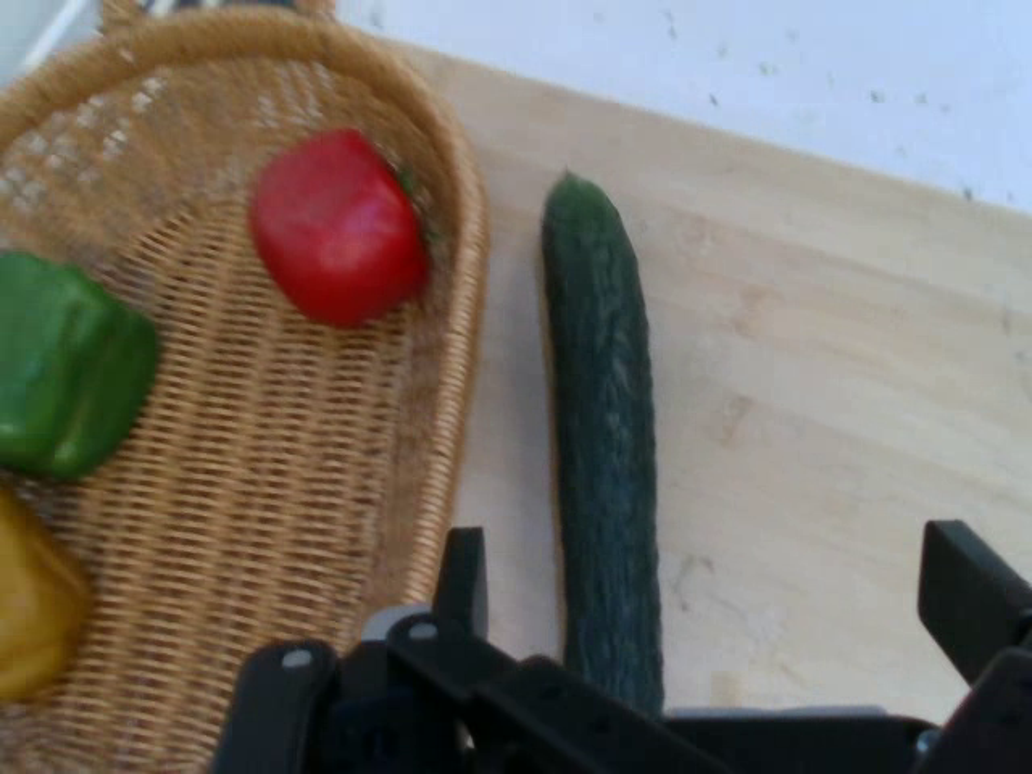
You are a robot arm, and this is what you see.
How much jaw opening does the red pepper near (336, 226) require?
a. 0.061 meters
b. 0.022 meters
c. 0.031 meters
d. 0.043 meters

a

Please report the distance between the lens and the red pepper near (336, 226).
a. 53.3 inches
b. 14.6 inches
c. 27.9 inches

b

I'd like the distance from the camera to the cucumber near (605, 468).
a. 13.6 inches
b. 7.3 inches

a

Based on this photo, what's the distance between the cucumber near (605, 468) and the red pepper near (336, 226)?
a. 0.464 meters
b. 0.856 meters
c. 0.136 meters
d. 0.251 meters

c

